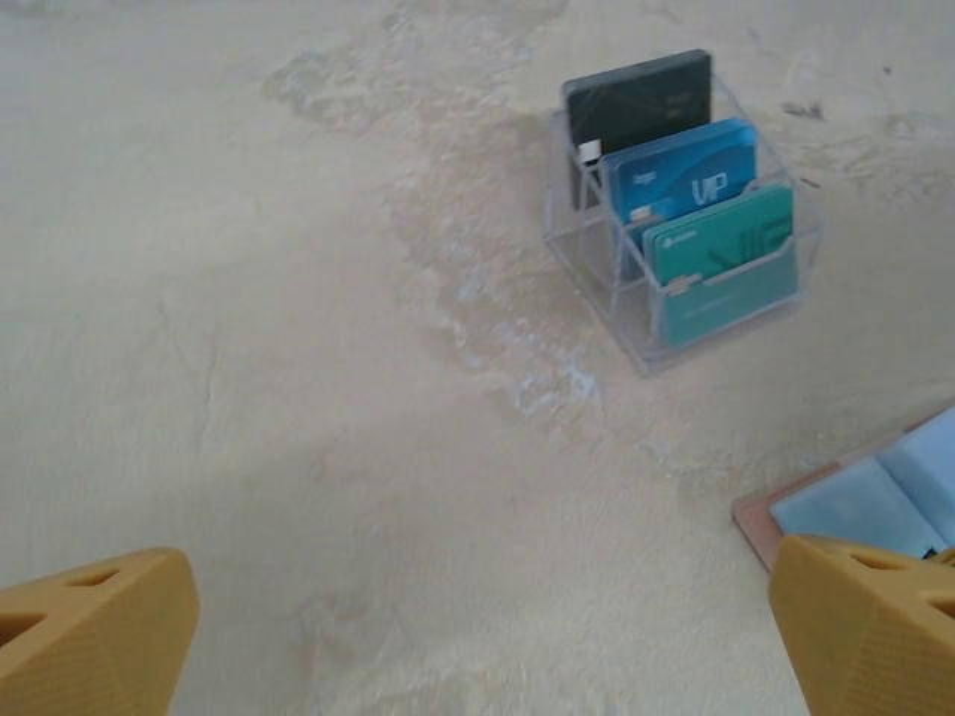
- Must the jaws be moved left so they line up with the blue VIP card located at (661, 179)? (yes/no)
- no
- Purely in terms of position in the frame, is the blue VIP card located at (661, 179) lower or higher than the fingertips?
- The blue VIP card located at (661, 179) is higher in the frame.
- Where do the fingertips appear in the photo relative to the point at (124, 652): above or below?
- In the photo, the fingertips are above the point at (124, 652).
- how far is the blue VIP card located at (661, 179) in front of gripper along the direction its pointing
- About 21.1 centimeters, forward only.
